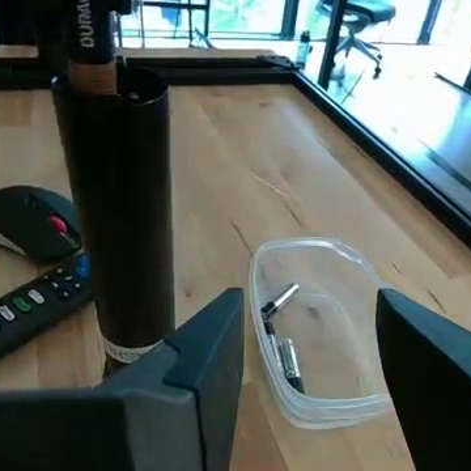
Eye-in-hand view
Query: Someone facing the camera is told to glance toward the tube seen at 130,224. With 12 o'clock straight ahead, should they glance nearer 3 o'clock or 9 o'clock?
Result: 3 o'clock.
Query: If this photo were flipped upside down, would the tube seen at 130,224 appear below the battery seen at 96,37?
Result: No.
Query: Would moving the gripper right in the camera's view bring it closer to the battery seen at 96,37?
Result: No.
